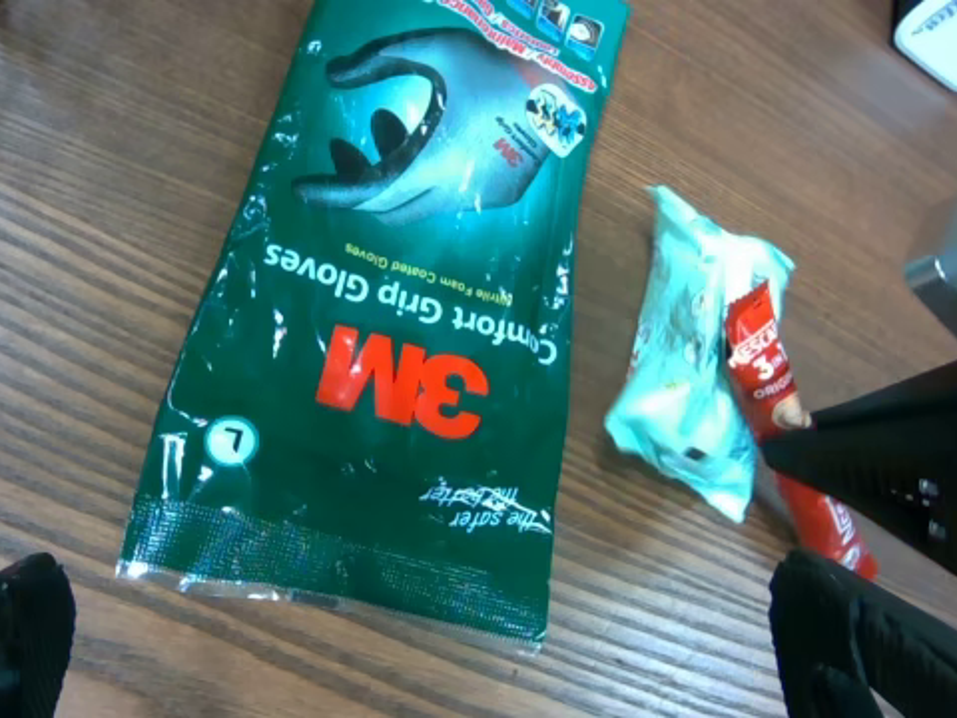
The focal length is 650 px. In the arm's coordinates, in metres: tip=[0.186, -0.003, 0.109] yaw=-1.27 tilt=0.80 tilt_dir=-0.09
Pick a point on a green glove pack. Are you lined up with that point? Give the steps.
Green glove pack: at (347, 487)
Spot straight below the gripper: (291, 559)
Gap right in the picture ≈ 0.017 m
Gap up in the picture ≈ 0.023 m
Picture right, in the arm's axes = (cos(yaw), sin(yaw)) = (cos(-1.27), sin(-1.27)) = (0.296, -0.955)
Picture up, in the arm's axes = (-sin(yaw), cos(yaw)) = (0.955, 0.296)
Move = gap right × picture right + gap up × picture up = 0.017 × (0.296, -0.955) + 0.023 × (0.955, 0.296) = (0.027, -0.009) m
New position = tip + move = (0.186, -0.003) + (0.027, -0.009) = (0.213, -0.012) m
Distance to move = √(0.027² + (-0.009)²) = 0.028 m
Lined up (within 0.02 m)? 0.028 ≥ 0.02, so no
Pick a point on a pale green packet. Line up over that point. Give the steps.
Pale green packet: at (676, 425)
Spot straight below the gripper: (291, 559)
Gap right in the picture ≈ 0.139 m
Gap up in the picture ≈ 0.050 m
Picture right, in the arm's axes = (cos(yaw), sin(yaw)) = (cos(-1.27), sin(-1.27)) = (0.296, -0.955)
Picture up, in the arm's axes = (-sin(yaw), cos(yaw)) = (0.955, 0.296)
Move = gap right × picture right + gap up × picture up = 0.139 × (0.296, -0.955) + 0.050 × (0.955, 0.296) = (0.089, -0.118) m
New position = tip + move = (0.186, -0.003) + (0.089, -0.118) = (0.275, -0.121) m
Distance to move = √(0.089² + (-0.118)²) = 0.148 m
Lined up already (within 0.02 m)? 0.148 ≥ 0.02, so no
